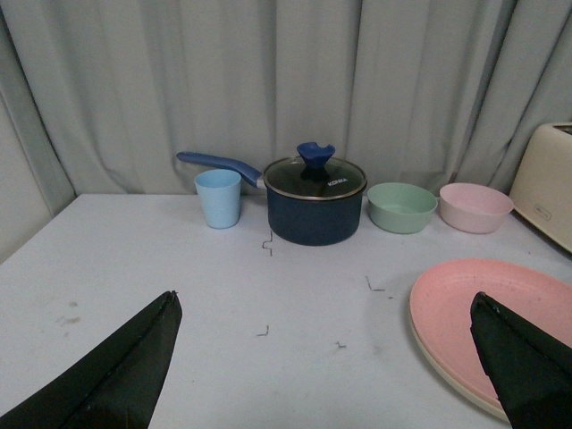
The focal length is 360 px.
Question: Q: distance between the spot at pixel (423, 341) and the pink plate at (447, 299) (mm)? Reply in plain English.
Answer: That's roughly 99mm.

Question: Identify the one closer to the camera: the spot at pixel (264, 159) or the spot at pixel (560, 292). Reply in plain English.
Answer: The spot at pixel (560, 292) is nearer.

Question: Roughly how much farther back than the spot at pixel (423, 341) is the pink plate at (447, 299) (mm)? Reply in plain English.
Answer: Depth difference is 75mm.

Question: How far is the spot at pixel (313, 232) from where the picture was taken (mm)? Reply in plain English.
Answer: That's 556mm.

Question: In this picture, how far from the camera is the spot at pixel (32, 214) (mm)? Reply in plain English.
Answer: It's roughly 603mm from the lens.

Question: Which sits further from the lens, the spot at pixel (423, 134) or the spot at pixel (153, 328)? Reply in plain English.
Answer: My answer is the spot at pixel (423, 134).

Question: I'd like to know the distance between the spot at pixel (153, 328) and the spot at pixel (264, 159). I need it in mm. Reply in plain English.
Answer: That's roughly 590mm.

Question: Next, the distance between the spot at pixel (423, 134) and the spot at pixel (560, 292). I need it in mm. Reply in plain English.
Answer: That's roughly 331mm.

